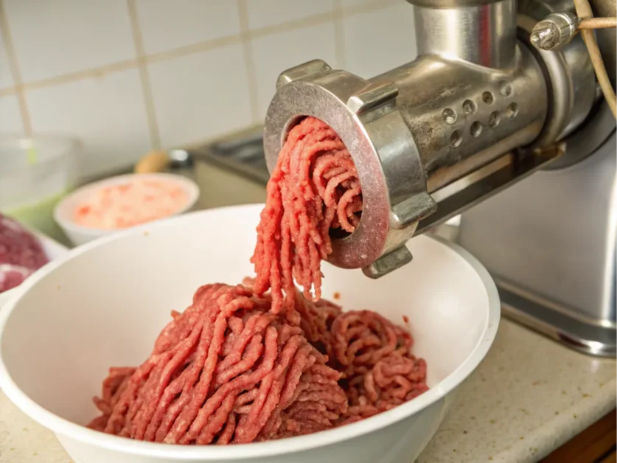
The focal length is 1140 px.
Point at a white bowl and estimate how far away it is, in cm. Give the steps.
Pixel: (91, 188)
Endpoints: (55, 220), (194, 182)
Apparent size = sqrt((194 - 55)**2 + (220 - 182)**2) = 144 px
Actual size ~ 11.9 cm
Depth = focal length * actual size / apparent size = 1140 * 11.9 / 144 = 94.2 cm
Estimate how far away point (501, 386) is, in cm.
68.7
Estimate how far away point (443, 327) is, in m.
0.673
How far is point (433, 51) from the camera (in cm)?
63.4
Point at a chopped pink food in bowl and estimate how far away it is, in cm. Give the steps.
Pixel: (123, 204)
Endpoints: (55, 219), (197, 186)
Apparent size = sqrt((197 - 55)**2 + (219 - 186)**2) = 146 px
Actual size ~ 12.1 cm
Depth = focal length * actual size / apparent size = 1140 * 12.1 / 146 = 94.5 cm
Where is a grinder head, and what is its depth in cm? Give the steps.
Pixel: (367, 152)
Endpoints: (309, 61), (410, 259)
Apparent size = sqrt((410 - 309)**2 + (259 - 61)**2) = 222 px
Actual size ~ 11.0 cm
Depth = focal length * actual size / apparent size = 1140 * 11.0 / 222 = 56.5 cm
